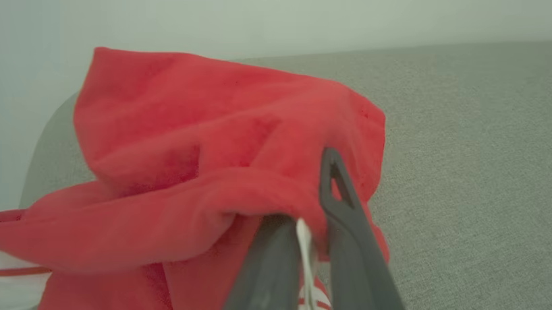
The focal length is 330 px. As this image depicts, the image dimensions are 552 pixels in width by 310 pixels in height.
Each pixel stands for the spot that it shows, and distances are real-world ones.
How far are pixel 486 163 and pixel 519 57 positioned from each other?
199 mm

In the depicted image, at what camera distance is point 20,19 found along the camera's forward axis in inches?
14.82

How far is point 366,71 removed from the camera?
33.3 cm

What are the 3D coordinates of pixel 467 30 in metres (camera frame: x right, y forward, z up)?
(0.298, 0.473, 0.196)

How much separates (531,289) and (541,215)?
0.211ft

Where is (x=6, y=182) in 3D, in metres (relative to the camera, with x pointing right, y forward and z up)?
(-0.404, 0.555, -0.042)

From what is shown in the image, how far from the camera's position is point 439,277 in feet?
0.671

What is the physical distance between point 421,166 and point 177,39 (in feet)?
1.064

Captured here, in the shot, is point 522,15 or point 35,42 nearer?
point 35,42

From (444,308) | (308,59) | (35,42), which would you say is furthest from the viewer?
(35,42)

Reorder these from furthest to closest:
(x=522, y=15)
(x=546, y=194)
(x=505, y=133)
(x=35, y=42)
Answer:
1. (x=522, y=15)
2. (x=35, y=42)
3. (x=505, y=133)
4. (x=546, y=194)

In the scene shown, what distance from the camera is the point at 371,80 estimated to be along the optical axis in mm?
324

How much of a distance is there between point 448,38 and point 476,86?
0.673 feet

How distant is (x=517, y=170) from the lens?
0.253 meters

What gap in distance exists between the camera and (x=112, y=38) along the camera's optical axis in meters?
0.408

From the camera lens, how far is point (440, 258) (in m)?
0.212

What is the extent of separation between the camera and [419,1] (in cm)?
42.4

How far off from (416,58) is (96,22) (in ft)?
1.169

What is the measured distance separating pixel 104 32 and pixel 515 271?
463 mm

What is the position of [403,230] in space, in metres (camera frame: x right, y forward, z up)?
(0.091, 0.225, -0.054)

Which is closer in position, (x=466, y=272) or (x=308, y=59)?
(x=466, y=272)

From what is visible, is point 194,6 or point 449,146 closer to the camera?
point 449,146

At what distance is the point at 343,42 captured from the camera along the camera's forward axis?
0.460 m
